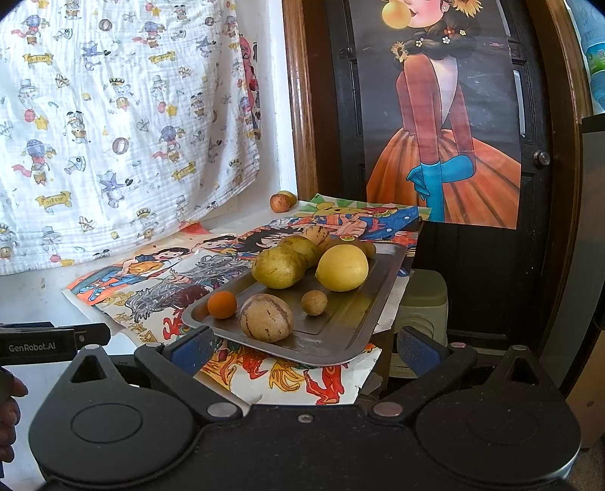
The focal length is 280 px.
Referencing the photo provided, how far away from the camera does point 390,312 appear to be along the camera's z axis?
28.2 cm

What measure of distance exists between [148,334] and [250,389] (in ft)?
0.460

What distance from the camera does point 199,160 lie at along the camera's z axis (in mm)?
596

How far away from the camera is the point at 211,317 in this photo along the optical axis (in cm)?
30.2

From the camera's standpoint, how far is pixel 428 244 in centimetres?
99.8

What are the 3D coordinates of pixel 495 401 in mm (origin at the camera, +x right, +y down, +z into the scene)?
(46, 34, 50)

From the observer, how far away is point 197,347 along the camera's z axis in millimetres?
106

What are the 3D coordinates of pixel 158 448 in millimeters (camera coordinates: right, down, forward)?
(-28, 35, 39)

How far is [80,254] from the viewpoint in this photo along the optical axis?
0.395 m

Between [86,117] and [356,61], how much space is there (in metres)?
0.922

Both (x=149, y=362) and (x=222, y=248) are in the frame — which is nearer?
(x=149, y=362)

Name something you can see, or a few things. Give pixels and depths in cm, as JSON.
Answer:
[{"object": "metal tray", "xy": [340, 340], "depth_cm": 24.7}, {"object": "lone small apple", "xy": [280, 202], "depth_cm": 82.3}, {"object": "striped melon-like fruit", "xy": [266, 318], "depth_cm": 24.1}, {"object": "small brown fruit", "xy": [314, 302], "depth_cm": 28.5}, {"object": "green stool", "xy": [424, 302], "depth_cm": 80.0}, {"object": "lemon", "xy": [341, 267], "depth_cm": 31.4}]

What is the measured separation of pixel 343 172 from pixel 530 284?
871 millimetres

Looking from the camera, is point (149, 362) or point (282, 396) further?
point (282, 396)

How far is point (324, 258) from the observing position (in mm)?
329

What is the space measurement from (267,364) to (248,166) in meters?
0.657

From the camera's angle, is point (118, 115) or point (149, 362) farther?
point (118, 115)

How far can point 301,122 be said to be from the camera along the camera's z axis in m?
0.830
